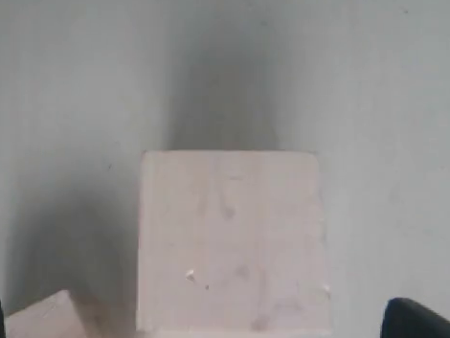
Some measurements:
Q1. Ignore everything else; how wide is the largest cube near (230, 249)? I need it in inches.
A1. 3.0 inches

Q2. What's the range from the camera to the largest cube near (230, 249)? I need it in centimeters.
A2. 19.6 centimeters

